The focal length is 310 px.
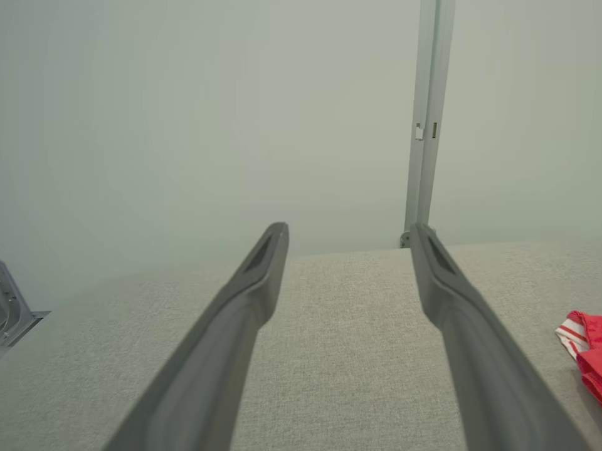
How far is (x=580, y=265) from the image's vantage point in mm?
356

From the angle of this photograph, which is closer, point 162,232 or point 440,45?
point 440,45

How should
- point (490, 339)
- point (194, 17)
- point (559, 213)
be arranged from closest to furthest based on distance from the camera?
point (490, 339) → point (194, 17) → point (559, 213)

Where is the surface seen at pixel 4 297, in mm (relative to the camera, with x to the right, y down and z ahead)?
(-725, 178, 809)

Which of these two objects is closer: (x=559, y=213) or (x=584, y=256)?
(x=584, y=256)

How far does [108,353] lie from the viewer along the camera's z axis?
0.312 meters

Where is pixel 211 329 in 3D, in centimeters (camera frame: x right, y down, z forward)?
(-1.9, 2.2, 6.9)

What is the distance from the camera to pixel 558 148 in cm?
64.6

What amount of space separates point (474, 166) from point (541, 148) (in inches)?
6.54

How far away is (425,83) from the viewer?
1.962ft

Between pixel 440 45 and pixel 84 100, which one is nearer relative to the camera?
pixel 440 45

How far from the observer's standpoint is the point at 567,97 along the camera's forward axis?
0.595 metres

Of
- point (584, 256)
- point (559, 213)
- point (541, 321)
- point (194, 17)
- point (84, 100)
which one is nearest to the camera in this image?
point (541, 321)

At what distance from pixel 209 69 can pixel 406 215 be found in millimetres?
530

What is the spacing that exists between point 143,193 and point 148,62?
26.8 cm

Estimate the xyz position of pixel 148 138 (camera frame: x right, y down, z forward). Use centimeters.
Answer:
(-31.0, -18.0, 65.5)

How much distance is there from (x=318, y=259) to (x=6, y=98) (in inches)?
27.08

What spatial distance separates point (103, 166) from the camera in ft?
2.234

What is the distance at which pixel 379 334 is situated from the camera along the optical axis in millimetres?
286

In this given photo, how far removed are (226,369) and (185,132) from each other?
660 mm

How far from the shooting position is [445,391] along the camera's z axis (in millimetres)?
228

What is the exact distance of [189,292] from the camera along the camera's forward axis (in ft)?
1.270

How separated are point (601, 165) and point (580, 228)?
18.1 cm
